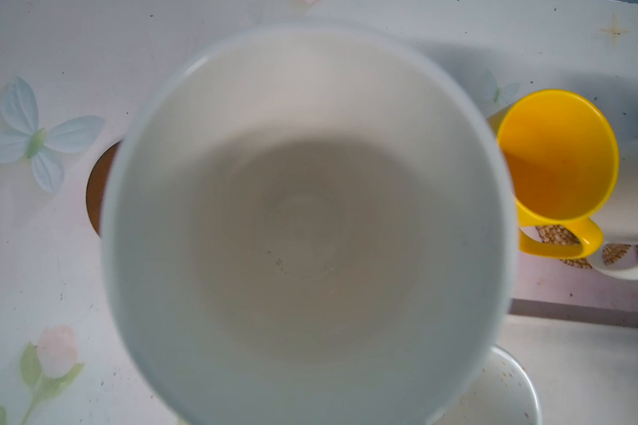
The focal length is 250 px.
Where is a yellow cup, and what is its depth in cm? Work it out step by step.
Pixel: (555, 138)
Edge pixels: (542, 90), (583, 257)
Apparent size = sqrt((583 - 542)^2 + (257 - 90)^2) = 172 px
Physical size: about 11.5 cm
Depth = focal length * physical size / apparent size = 250 * 11.5 / 172 = 16.7 cm
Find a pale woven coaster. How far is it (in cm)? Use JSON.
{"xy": [553, 233], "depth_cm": 25.5}
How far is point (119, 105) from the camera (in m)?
0.258
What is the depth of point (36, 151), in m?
0.252
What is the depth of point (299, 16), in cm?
27.0
